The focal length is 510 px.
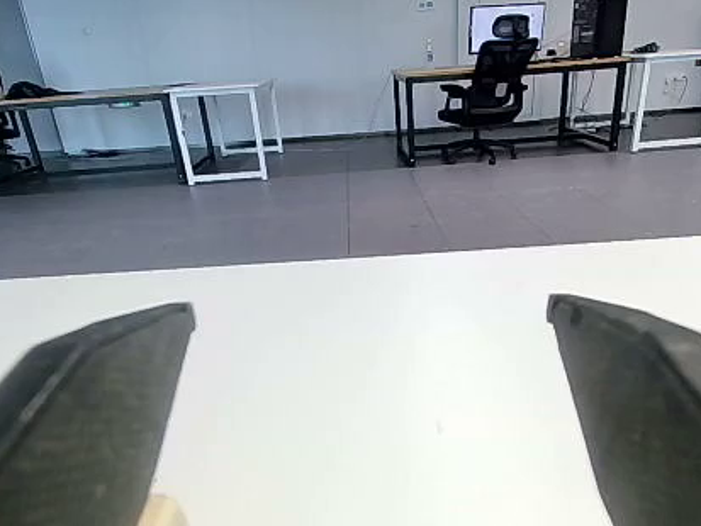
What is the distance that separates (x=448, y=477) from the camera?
206 millimetres

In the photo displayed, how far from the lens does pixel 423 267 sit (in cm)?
38.3

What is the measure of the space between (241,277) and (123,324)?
319 millimetres

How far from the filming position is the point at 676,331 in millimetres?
67

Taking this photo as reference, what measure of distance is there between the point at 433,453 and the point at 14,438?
186 mm

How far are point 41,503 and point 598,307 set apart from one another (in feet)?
0.257

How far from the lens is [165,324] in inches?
3.59

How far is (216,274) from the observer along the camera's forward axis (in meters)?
0.404

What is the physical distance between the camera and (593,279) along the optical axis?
13.66 inches

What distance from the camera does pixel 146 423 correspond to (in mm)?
84

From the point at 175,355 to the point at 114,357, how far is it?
0.070 ft

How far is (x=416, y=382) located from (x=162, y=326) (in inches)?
7.48

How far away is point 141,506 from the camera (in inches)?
3.35

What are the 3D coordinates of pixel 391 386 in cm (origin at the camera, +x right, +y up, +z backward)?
(2.1, -6.2, -26.0)

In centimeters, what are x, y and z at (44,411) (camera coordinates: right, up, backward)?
(-3.4, -1.7, -6.1)

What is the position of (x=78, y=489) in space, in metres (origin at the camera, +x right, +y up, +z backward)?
(-0.033, -0.028, -0.066)

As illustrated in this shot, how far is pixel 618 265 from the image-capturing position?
0.362m
